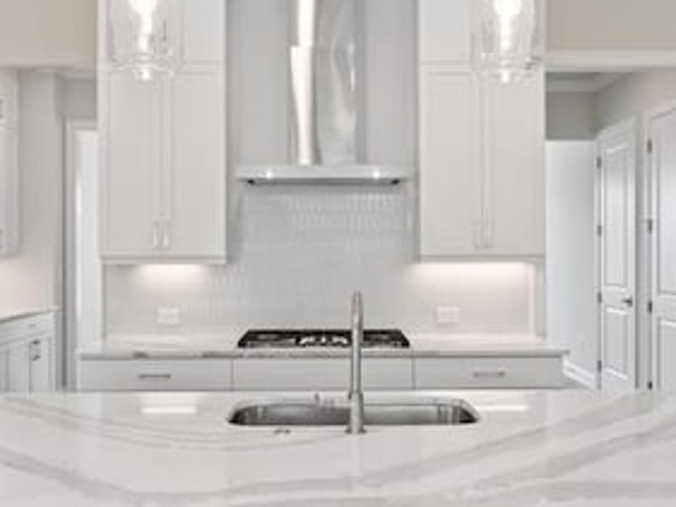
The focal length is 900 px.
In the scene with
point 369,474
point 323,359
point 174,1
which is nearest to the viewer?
point 369,474

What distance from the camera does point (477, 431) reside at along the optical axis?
6.73 feet

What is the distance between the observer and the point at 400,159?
465 centimetres

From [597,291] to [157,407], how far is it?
5.84 meters

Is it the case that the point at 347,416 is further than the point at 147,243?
No

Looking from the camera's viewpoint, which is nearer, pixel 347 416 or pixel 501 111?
pixel 347 416

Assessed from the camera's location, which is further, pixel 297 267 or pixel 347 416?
pixel 297 267

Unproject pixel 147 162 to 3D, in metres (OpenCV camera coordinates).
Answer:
(-0.89, -0.43, 4.25)

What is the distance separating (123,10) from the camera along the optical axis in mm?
2082

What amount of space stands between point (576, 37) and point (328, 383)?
2198 mm

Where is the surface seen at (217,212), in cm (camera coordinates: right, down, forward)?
(-57, -19, 427)

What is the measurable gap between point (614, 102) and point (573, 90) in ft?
1.52

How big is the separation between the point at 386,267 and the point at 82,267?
349 cm

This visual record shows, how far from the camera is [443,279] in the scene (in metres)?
4.68

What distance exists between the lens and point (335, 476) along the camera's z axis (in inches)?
65.2

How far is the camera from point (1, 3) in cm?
453

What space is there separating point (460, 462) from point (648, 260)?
5.02m

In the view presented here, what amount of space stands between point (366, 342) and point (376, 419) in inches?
70.8

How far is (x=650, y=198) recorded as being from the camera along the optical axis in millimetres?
6304

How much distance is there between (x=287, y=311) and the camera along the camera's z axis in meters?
4.64

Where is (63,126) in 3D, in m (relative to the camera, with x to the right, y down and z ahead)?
(-1.97, -0.92, 6.50)

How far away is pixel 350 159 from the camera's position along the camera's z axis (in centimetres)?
432

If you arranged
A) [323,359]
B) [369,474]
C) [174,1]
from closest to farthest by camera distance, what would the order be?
[369,474]
[174,1]
[323,359]
